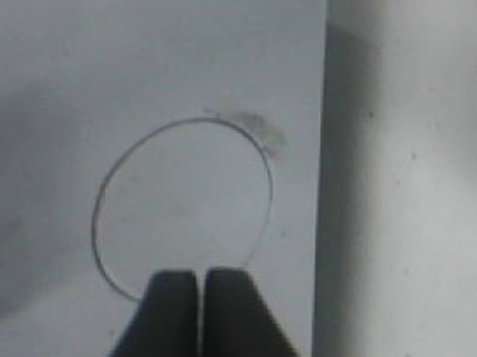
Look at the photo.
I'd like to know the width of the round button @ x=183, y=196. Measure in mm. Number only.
34
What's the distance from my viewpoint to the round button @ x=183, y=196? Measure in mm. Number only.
157
